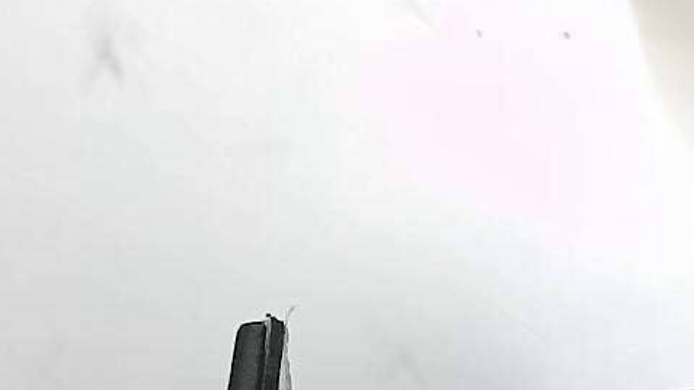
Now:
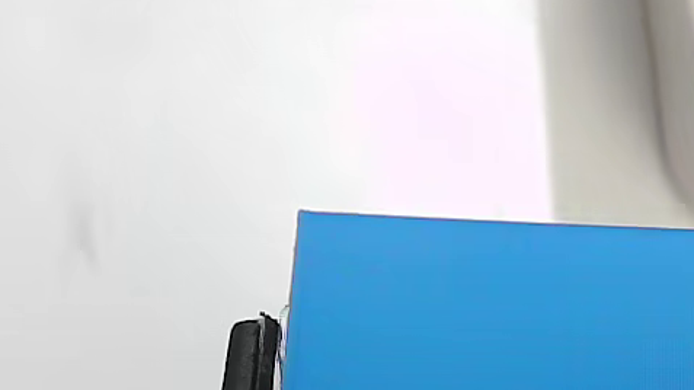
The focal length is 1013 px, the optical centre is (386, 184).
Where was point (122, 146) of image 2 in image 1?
out of view
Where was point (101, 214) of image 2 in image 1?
[144, 8]
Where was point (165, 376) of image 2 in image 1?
[223, 165]
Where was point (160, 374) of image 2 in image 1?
[218, 164]
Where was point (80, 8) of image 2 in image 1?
out of view
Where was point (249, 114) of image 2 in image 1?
out of view
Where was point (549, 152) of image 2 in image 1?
out of view
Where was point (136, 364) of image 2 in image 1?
[188, 157]
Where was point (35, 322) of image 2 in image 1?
[71, 128]
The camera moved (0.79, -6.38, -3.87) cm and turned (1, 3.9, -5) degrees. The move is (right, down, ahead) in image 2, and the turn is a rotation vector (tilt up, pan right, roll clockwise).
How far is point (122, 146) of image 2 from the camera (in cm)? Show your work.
Match in image 1: out of view, so can't triangulate
Depth ≈ 33.0 cm
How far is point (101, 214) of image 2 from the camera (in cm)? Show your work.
Match in image 1: (144, 8)
Lens distortion: too large to triangulate
Depth ≈ 31.9 cm
